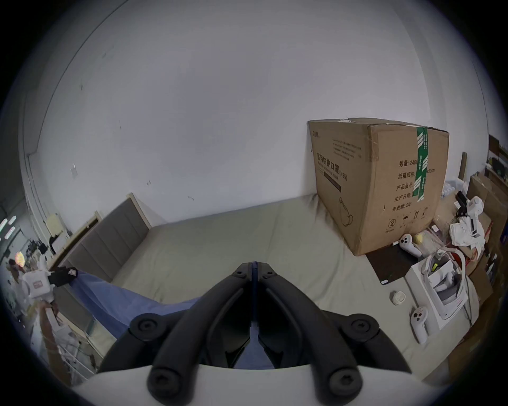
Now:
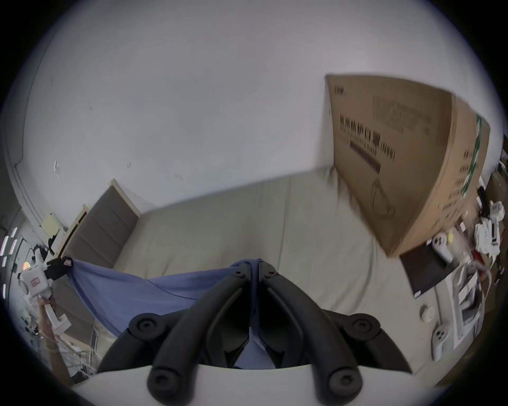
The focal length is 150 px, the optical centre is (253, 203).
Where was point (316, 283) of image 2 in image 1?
[293, 273]
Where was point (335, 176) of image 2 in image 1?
[316, 200]
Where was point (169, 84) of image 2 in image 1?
[190, 123]
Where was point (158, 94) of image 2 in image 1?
[181, 130]
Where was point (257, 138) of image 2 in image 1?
[254, 171]
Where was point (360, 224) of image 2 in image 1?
[331, 233]
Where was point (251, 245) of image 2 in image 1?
[245, 249]
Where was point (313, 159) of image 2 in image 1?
[299, 188]
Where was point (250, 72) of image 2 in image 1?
[251, 120]
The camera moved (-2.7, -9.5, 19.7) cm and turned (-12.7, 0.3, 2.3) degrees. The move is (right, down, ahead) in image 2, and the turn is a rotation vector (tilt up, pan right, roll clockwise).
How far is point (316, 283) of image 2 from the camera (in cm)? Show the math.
In image 1: (293, 273)
Lens distortion: too large to triangulate
Depth by eye ≈ 38.3 cm
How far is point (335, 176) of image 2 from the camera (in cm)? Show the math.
In image 1: (316, 200)
Lens distortion: too large to triangulate
Depth by eye ≈ 70.2 cm
